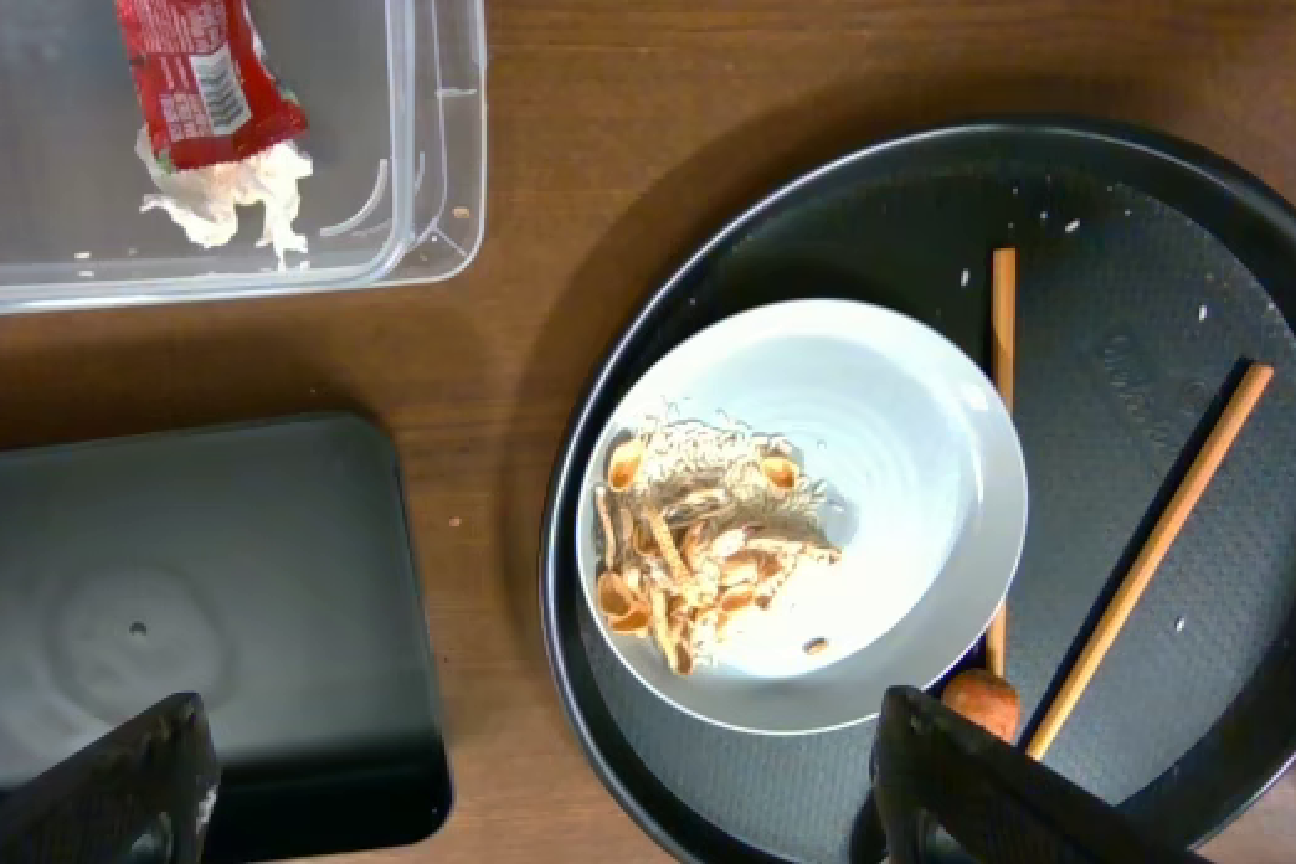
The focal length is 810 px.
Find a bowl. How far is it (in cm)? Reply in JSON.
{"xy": [832, 373], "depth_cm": 33.0}
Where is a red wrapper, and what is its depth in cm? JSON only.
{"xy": [219, 110], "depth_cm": 27.5}
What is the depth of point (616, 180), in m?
0.321
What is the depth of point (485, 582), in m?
0.354
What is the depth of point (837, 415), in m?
0.336
